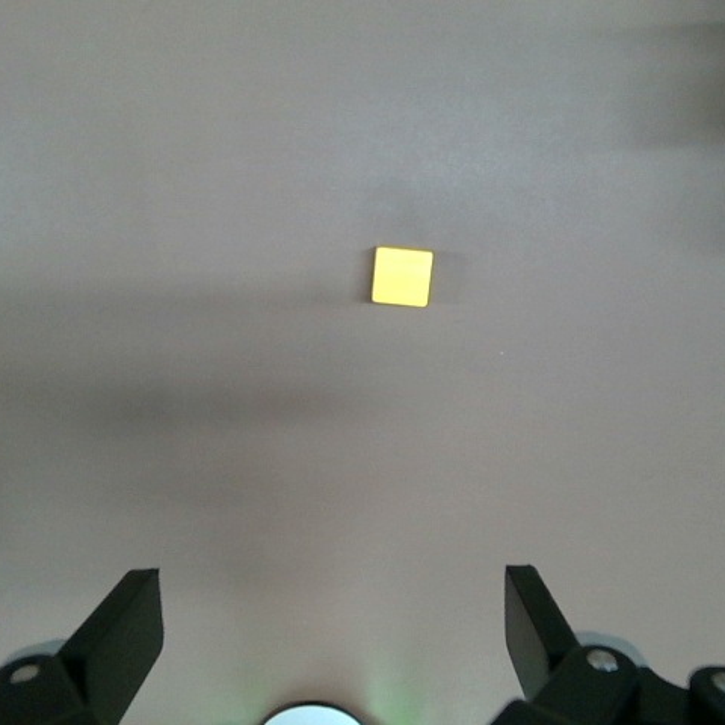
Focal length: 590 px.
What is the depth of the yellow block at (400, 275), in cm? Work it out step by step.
Physical size ≈ 5.0 cm
Opposite edges: (373, 273), (429, 279)
Size in the image = √((429 − 373)² + (279 − 273)²) = 56 px
Depth = focal length × physical size ÷ size in the image = 590 × 5.0 ÷ 56 = 52.7 cm
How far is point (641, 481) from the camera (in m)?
0.625
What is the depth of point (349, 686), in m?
0.691
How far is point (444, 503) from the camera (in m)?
0.631
